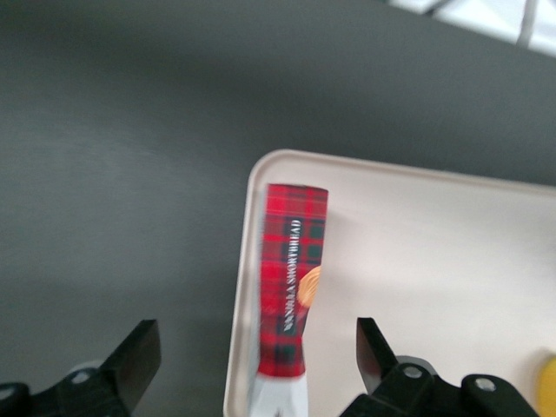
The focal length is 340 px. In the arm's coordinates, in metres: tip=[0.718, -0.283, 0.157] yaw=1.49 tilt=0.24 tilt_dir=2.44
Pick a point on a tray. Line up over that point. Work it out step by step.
Tray: at (433, 260)
Spot straight below the gripper: (243, 275)
Gap right in the picture ≈ 0.188 m
Gap up in the picture ≈ 0.009 m
Picture right, in the arm's axes = (cos(yaw), sin(yaw)) = (cos(1.49), sin(1.49)) = (0.081, 0.997)
Picture up, in the arm's axes = (-sin(yaw), cos(yaw)) = (-0.997, 0.081)
Move = gap right * picture right + gap up * picture up = 0.188 * (0.081, 0.997) + 0.009 * (-0.997, 0.081) = (0.006, 0.188) m
Target = tip + move = (0.718, -0.283) + (0.006, 0.188) = (0.724, -0.095) m
Length of the move = sqrt(0.006^2 + 0.188^2) = 0.188 m
Lined up before the move (within 0.02 m)? 0.188 >= 0.02, so no
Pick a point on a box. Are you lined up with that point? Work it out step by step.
Box: at (292, 282)
Spot straight below the gripper: (243, 275)
Gap right in the picture ≈ 0.026 m
Gap up in the picture ≈ 0.009 m (measured in the arm's xy plane; from this camera angle, the point appears below the landing spot)
Picture right, in the arm's axes = (cos(yaw), sin(yaw)) = (cos(1.49), sin(1.49)) = (0.081, 0.997)
Picture up, in the arm's axes = (-sin(yaw), cos(yaw)) = (-0.997, 0.081)
Move = gap right * picture right + gap up * picture up = 0.026 * (0.081, 0.997) + 0.009 * (-0.997, 0.081) = (-0.007, 0.027) m
Target = tip + move = (0.718, -0.283) + (-0.007, 0.027) = (0.711, -0.256) m
Length of the move = sqrt((-0.007)^2 + 0.027^2) = 0.028 m
Lined up (within 0.02 m)? 0.028 >= 0.02, so no
